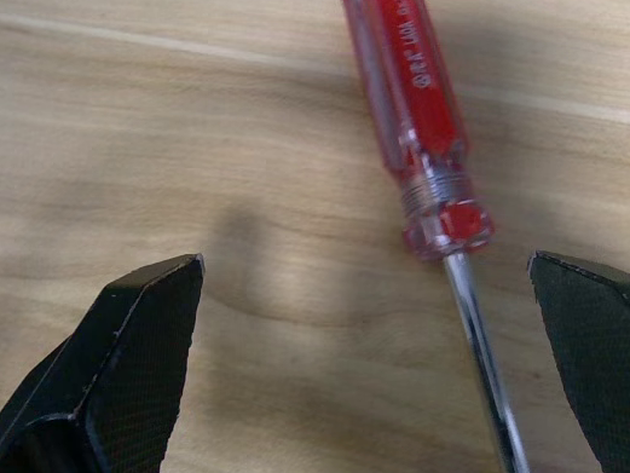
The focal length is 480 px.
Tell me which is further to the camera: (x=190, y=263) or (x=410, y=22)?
(x=410, y=22)

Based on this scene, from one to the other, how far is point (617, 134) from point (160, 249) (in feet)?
0.458

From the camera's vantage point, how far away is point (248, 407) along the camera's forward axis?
0.118m

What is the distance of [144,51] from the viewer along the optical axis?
154 millimetres

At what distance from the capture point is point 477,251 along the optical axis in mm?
131

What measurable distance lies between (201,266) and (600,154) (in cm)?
12.0

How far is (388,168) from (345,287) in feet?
0.114

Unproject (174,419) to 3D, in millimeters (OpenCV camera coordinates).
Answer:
(-25, 32, 84)

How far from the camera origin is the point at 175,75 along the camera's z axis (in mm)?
150

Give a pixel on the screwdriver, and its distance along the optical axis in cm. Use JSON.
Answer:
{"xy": [417, 117], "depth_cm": 12.5}

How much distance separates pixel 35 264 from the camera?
132 mm

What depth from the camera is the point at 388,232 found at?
0.434 feet

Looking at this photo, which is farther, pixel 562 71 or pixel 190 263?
pixel 562 71

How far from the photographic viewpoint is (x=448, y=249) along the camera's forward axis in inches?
4.61

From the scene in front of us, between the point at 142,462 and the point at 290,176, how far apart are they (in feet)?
0.284

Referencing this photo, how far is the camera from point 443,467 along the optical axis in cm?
11.2

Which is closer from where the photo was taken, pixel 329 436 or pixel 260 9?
pixel 329 436

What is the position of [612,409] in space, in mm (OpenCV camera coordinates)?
(47, 27, 74)
